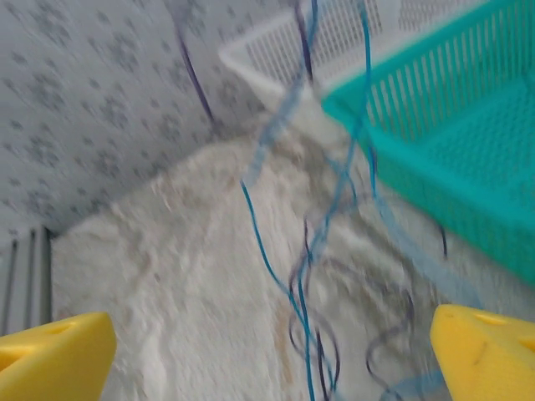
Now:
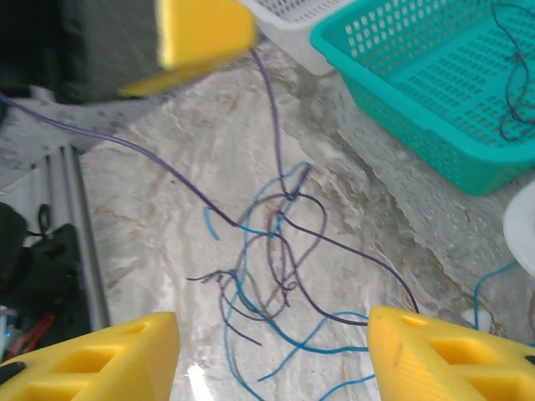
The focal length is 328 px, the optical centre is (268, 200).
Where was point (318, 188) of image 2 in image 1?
[343, 288]
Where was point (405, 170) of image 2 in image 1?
[456, 263]
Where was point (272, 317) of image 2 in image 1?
out of view
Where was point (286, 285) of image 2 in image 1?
out of view
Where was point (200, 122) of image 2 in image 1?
[192, 201]
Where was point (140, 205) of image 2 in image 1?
[114, 308]
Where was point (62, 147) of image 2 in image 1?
[33, 231]
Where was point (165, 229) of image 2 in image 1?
[144, 345]
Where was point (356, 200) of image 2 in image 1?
[397, 305]
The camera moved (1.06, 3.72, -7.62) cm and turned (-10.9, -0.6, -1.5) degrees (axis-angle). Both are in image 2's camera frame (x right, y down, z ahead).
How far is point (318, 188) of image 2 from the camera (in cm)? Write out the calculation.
Same point in image 1: (343, 288)
Lens distortion: small
Without the rotation = (343, 288) rotated by (10.9, 0.6, 1.5) degrees = (343, 226)
Disparity in y = 226 - 188 = 38 px
Pixels from centre = 226 - 200 = 26 px
Depth = (focal length × move down - pixels from centre × move ahead) / disparity = (328 × 3.72 - 26 × (-7.62)) / 38 = (1220.16 - (-198.12)) / 38 = 1418.28 / 38 = 37.3 cm
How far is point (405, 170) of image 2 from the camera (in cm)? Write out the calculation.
Same point in image 1: (456, 263)
Lens distortion: small
Without the rotation = (456, 263) rotated by (10.9, 0.6, 1.5) degrees = (456, 205)
Disparity in x = 456 - 405 = 51 px
Pixels from centre = 456 - 268 = 188 px
Depth = (focal length × move right - pixels from centre × move ahead) / disparity = (328 × 1.06 - 188 × (-7.62)) / 51 = (347.68 - (-1432.56)) / 51 = 1780.24 / 51 = 34.9 cm
